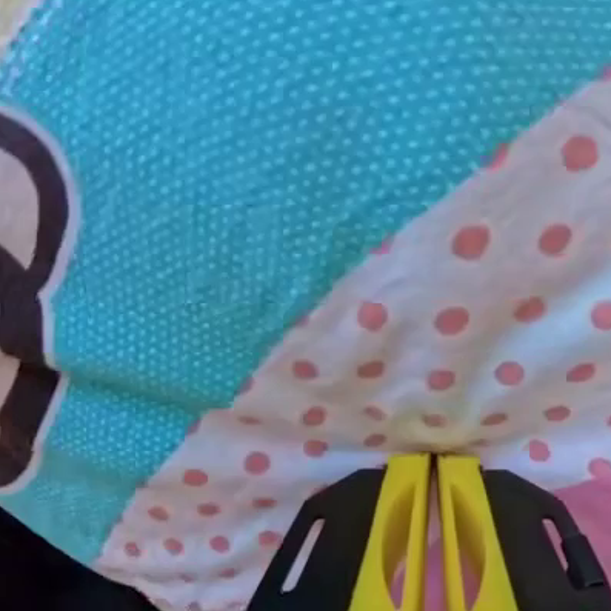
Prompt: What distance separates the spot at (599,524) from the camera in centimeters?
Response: 14.6

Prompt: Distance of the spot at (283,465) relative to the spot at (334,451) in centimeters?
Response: 2.3

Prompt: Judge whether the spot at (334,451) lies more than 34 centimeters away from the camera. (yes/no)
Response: no

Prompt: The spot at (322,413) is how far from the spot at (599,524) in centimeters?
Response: 14.0

